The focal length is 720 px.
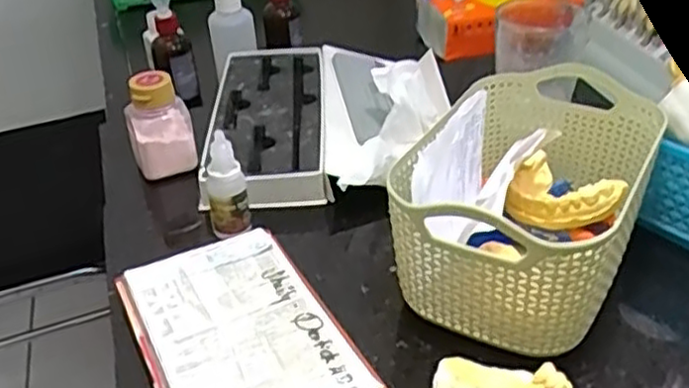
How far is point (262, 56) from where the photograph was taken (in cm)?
63.6

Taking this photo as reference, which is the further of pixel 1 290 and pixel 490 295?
pixel 1 290

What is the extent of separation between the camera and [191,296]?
1.276 feet

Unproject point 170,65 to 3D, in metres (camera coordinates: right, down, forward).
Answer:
(-0.182, -0.134, 0.749)

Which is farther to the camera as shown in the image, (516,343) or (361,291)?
(361,291)

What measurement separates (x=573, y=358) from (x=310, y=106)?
291mm

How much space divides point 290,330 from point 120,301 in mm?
108

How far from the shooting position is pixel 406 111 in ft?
1.59

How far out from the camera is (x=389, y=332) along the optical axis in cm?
39.2

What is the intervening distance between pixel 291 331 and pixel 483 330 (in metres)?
0.10

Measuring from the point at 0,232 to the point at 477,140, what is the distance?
90.2cm

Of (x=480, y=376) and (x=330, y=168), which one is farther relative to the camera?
(x=330, y=168)

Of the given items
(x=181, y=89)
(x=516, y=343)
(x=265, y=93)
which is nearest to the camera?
(x=516, y=343)

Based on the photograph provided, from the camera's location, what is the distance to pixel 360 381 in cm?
33.6

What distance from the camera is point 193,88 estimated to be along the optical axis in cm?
77.2

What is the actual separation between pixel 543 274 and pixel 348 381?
10.3cm

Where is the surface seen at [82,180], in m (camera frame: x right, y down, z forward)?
(-0.390, -0.020, 1.066)

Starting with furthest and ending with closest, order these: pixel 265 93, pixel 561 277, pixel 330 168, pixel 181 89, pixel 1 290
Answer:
pixel 1 290 > pixel 181 89 > pixel 265 93 > pixel 330 168 > pixel 561 277

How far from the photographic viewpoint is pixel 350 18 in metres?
1.34

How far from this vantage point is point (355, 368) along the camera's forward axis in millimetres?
343

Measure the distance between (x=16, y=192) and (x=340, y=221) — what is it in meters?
0.75

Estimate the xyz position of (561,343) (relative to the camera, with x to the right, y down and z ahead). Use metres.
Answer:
(0.109, 0.075, 0.358)

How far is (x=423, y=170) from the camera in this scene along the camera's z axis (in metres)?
0.37
